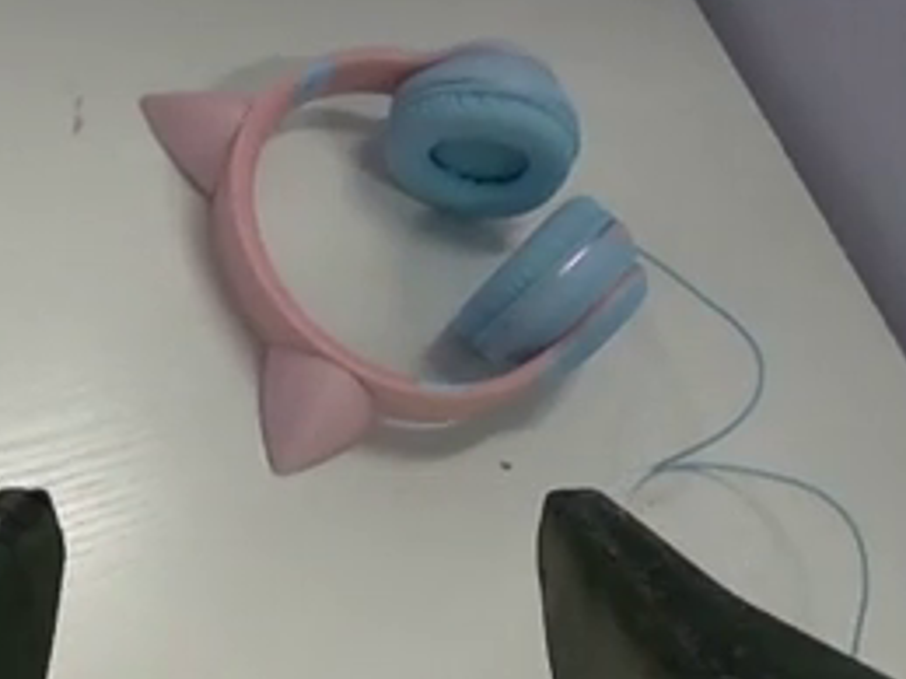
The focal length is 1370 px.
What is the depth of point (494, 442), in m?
0.59
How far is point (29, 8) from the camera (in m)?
0.56
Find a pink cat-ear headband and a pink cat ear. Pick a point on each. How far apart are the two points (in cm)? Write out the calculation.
Pink cat-ear headband: at (480, 134), depth ≈ 59.4 cm
Pink cat ear: at (190, 124), depth ≈ 57.6 cm
Difference in the image plane ≈ 12.4 cm
Depth difference = 59.4 - 57.6 = 1.8 cm
Total distance = √(difference in the image plane² + depth difference²) = √(12.4² + 1.8²) = 12.5 cm
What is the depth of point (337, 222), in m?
0.60
